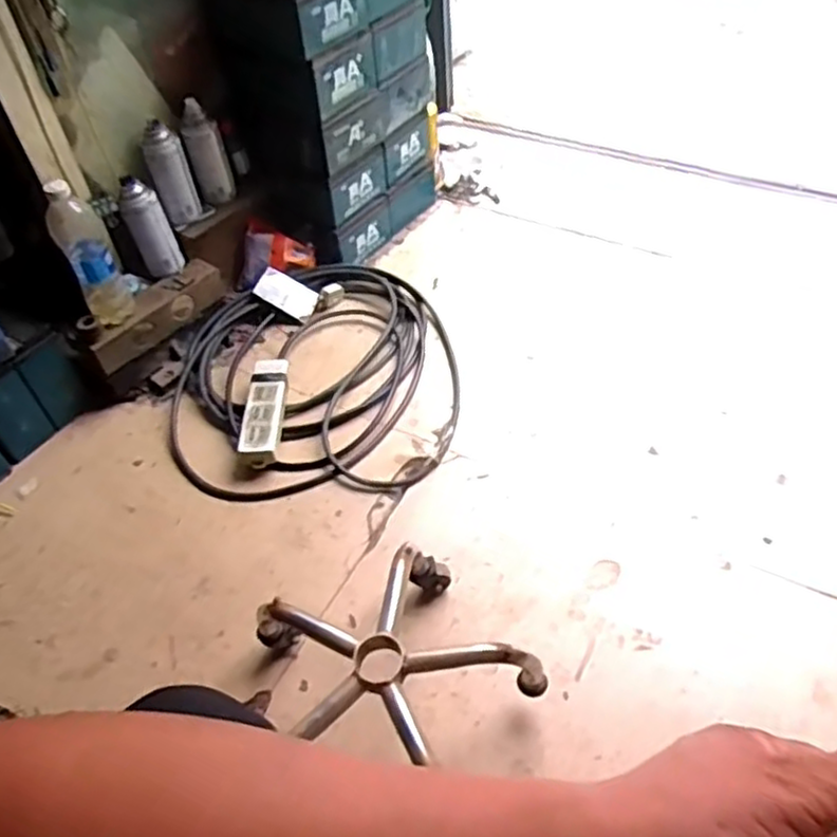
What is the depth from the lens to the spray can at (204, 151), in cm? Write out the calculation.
Edge pixels: (187, 97), (225, 203)
Actual span parallel to the image plane ~ 18.5 cm
Apparent span = sqrt((225 - 187)**2 + (203 - 97)**2) = 113 px
Focal length ~ 750 px
Distance = focal length * actual span / apparent span = 750 * 18.5 / 113 = 122.8 cm
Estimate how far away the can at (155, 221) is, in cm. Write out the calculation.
Edge pixels: (125, 177), (172, 276)
Actual span parallel to the image plane ~ 17.3 cm
Apparent span = sqrt((172 - 125)**2 + (276 - 177)**2) = 110 px
Distance = focal length * actual span / apparent span = 750 * 17.3 / 110 = 118.0 cm
